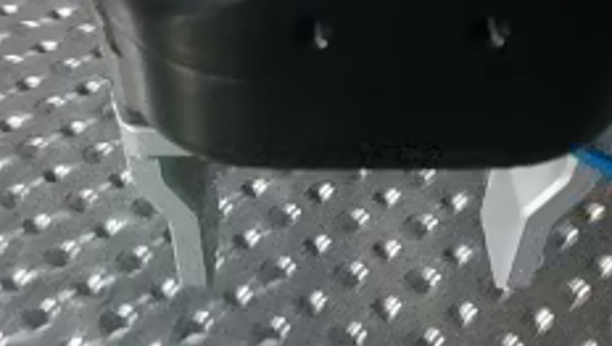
(1) How far is point column 457, row 276 to point column 67, row 91 (cm)? Digits only.
Solution: 14.2
(2) Guess how far point column 280, row 220 is from the lens. Report lengths in cm. Digits only.
Solution: 23.4
(3) Estimate the distance between the camera and point column 586, row 231. Report lengths in cm. Digits only.
Solution: 23.6
(4) How far from the camera would you say point column 1, row 151 is (cm)? Digits only.
Solution: 24.9
(5) Using depth, how far is point column 251, row 283 from point column 586, row 231 (cm)? Digits only.
Solution: 10.0
(6) Does point column 251, row 283 sit beyond the 49 cm mark from the camera?
Solution: No
